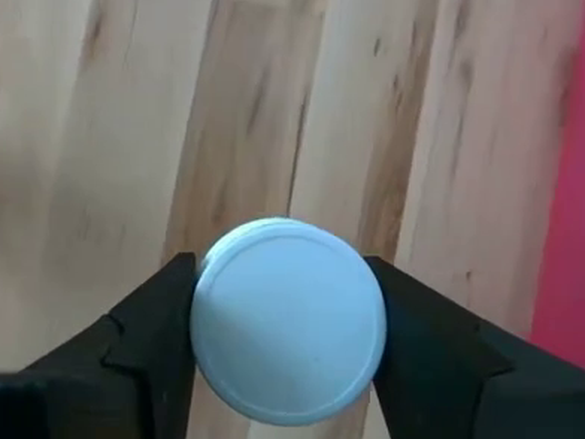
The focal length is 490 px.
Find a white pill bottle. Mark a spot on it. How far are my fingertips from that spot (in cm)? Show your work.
Where the fingertips would meet: at (287, 282), depth: about 11.0 cm
White pill bottle: at (287, 317), depth: about 8.4 cm
Ahead = object depth - fingertip depth = 8.4 - 11.0 = -2.6 cm
Right of the fingertips: about -0.2 cm
Down from the fingertips: about 0.2 cm
Straight-line distance = sqrt(ahead^2 + right^2 + down^2) = sqrt((-2.6)^2 + (-0.2)^2 + 0.2^2) = 2.6 cm
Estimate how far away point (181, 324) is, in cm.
8.3
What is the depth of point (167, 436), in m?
0.08
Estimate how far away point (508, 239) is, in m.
0.19
